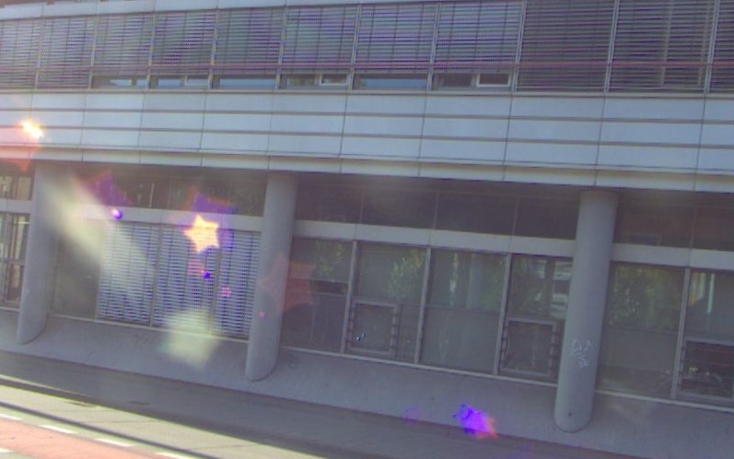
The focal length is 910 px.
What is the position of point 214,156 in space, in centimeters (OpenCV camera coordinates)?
(-300, -136, 1789)

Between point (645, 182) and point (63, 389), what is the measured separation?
10.5 meters

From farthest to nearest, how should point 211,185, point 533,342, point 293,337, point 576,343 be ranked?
1. point 211,185
2. point 293,337
3. point 533,342
4. point 576,343

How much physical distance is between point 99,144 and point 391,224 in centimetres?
639

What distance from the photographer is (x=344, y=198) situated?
59.6 ft

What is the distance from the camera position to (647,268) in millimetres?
16025

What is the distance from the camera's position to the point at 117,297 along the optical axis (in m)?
19.6

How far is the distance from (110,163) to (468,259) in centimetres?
765

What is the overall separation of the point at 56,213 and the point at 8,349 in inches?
123

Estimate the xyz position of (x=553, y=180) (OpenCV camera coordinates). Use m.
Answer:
(3.07, -0.76, 15.59)

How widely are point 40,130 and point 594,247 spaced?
11777 mm

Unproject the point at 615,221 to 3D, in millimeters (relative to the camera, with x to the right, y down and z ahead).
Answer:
(4149, -91, 15743)

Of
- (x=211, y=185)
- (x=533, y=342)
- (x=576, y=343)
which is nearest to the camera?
(x=576, y=343)

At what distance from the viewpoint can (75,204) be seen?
20591 mm

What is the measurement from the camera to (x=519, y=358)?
1673cm

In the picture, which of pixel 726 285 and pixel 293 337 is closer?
pixel 726 285

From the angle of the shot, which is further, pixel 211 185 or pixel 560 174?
pixel 211 185

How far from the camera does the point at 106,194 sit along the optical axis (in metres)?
20.3

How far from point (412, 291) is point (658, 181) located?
4973mm

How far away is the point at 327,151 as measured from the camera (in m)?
17.0

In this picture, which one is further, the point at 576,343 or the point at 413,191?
the point at 413,191

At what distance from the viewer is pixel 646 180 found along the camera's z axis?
15080mm

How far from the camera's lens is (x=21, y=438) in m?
10.3
